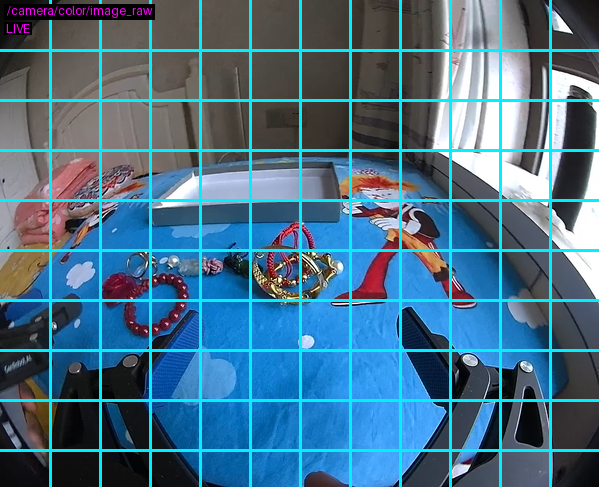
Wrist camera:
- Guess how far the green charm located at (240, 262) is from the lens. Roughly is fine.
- approximately 9 in
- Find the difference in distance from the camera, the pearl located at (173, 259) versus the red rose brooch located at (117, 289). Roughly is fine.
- approximately 2 in
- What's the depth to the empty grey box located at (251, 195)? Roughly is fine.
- approximately 15 in
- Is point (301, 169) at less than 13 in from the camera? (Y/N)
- N
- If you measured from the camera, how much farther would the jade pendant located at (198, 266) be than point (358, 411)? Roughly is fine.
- approximately 4 in
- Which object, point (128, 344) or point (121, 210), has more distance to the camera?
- point (121, 210)
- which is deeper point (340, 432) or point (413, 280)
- point (413, 280)
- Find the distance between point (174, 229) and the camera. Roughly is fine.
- approximately 12 in
